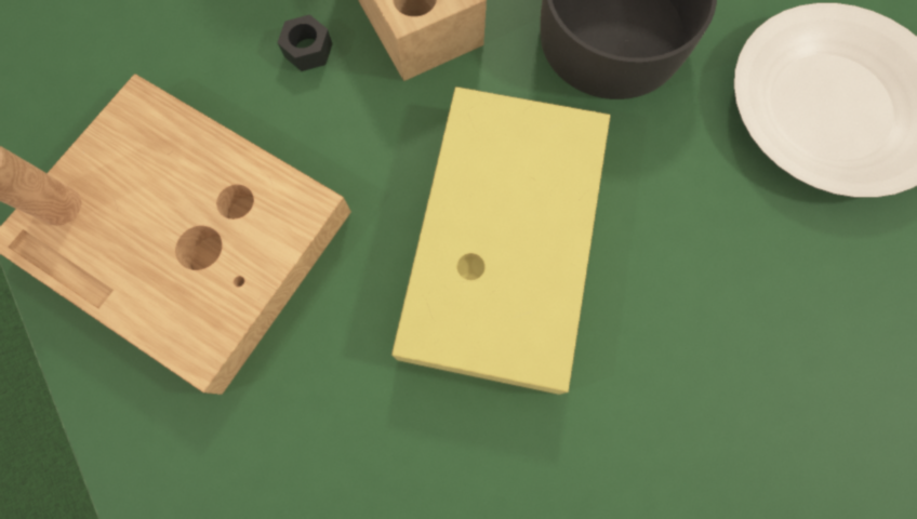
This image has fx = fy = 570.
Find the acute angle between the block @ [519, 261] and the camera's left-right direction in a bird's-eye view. around 78°
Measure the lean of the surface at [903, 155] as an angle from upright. around 67°
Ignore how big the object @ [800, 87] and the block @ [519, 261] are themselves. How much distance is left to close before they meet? around 9.2 cm
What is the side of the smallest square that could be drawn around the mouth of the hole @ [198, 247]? around 2.9 cm
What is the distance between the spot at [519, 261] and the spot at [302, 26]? around 23.6 cm
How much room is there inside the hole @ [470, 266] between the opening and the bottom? around 0.9 cm
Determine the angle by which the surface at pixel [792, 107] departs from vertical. around 90°
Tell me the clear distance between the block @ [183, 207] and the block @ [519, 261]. around 5.4 cm
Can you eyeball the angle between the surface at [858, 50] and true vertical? around 62°
